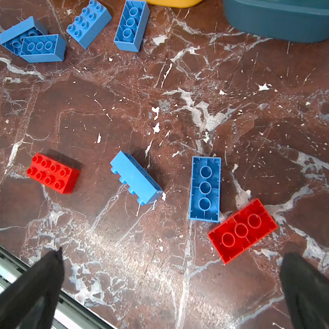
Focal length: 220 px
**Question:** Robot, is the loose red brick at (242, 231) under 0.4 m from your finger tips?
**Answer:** yes

